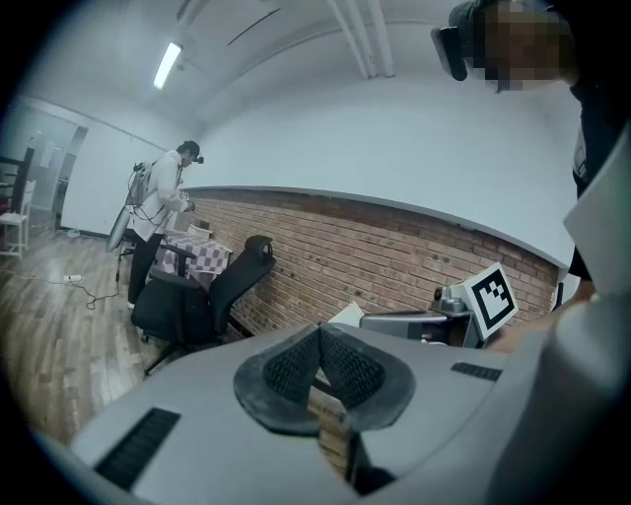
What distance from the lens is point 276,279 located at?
1195 millimetres

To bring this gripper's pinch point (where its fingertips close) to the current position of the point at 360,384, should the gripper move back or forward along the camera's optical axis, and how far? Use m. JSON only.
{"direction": "back", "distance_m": 0.049}

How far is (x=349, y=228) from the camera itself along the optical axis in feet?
3.269

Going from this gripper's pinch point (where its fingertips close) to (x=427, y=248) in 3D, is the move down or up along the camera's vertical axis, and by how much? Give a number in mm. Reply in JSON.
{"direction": "up", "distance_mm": 65}

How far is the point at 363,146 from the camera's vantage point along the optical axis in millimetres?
872

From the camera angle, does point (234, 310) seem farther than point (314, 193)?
Yes

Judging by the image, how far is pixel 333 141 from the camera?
97.2 centimetres

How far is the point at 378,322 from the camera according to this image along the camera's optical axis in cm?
16.6

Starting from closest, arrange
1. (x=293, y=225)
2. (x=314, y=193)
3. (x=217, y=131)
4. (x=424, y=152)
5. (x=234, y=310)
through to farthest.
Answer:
(x=424, y=152) < (x=314, y=193) < (x=293, y=225) < (x=234, y=310) < (x=217, y=131)

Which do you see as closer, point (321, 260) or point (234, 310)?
point (321, 260)

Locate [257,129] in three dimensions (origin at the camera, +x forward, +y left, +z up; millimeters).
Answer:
(1417, 697, 1434)

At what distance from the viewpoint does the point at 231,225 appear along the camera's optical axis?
1.561 m

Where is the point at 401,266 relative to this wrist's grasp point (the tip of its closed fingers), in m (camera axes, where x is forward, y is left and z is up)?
(0.722, -0.511, -0.049)

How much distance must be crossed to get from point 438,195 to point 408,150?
1.151ft

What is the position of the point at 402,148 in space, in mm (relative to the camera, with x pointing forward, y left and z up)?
(761, -549, 649)

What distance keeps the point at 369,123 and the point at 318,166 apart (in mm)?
507

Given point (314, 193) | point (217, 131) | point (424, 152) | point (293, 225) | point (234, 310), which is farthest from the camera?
point (217, 131)

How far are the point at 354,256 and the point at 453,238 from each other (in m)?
0.637

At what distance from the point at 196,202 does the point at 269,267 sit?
7.915 feet

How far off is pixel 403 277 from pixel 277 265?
936 millimetres

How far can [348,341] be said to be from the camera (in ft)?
0.257

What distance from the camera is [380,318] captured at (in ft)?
0.546

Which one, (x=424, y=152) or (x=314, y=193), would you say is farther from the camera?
(x=314, y=193)

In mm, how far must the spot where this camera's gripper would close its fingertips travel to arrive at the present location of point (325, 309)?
957

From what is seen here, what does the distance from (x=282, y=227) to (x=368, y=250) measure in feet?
2.360

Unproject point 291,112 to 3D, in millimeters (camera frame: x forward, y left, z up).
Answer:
(1221, 263, 1440)

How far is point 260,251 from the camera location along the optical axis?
90.8cm
